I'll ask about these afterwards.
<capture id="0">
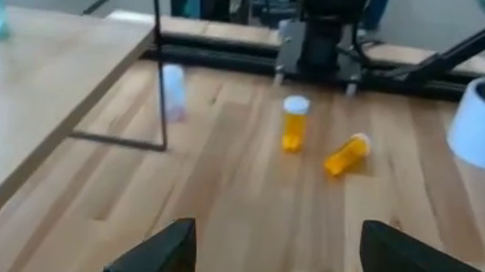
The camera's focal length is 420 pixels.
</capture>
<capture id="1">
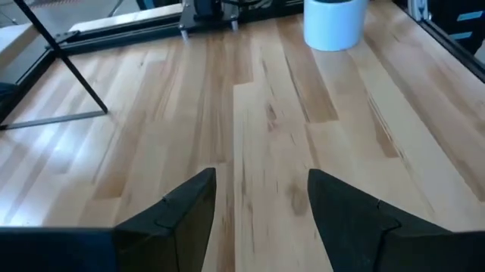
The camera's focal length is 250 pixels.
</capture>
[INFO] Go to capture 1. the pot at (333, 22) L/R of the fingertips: right
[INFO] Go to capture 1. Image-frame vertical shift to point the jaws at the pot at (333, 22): up
